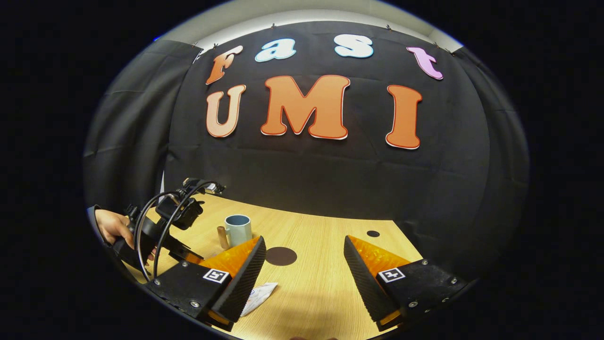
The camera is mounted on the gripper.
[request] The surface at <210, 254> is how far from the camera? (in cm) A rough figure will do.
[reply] 32
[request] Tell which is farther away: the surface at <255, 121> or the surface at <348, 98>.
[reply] surface at <255, 121>
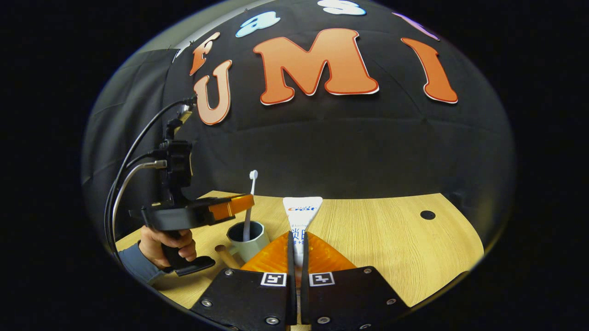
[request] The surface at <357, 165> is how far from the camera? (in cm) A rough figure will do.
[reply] 43
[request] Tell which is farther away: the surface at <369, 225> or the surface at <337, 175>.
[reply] surface at <337, 175>
